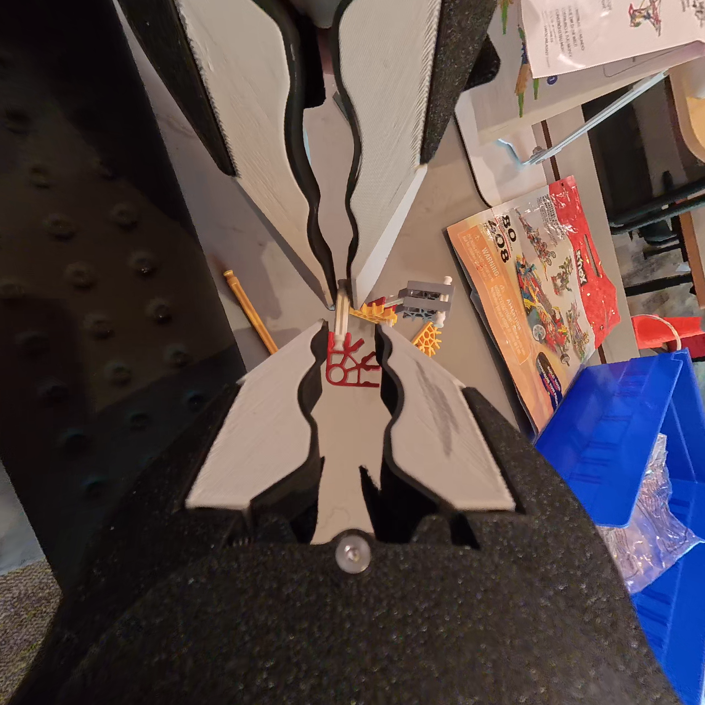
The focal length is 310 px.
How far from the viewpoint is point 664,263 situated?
340.1 cm

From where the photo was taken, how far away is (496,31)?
0.241m

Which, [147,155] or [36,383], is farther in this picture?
[147,155]

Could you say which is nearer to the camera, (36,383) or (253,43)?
(253,43)

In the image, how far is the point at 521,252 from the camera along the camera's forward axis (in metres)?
0.367

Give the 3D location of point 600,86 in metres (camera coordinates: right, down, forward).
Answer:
(0.181, -0.193, 0.226)

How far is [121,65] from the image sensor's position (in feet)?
0.508

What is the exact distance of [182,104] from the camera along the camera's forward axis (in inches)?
3.51

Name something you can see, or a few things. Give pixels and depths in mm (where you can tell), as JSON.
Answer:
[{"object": "loose yellow fan-shaped connector", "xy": [427, 338], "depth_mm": 266}, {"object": "printed toy bag", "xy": [544, 308], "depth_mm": 379}, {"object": "red connector", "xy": [352, 368]}, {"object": "white instruction sheet", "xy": [603, 31], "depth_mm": 182}]

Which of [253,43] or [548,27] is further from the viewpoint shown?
[548,27]

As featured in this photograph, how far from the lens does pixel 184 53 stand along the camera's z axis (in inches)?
3.23

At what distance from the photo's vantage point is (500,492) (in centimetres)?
6.4

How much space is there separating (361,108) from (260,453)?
0.096m

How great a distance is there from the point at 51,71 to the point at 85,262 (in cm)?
8.4

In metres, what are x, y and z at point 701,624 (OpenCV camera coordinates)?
(0.344, 0.268, 0.293)

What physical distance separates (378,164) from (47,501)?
17.7cm

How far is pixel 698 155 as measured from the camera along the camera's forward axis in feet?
0.794

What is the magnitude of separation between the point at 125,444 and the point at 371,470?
6.06 inches
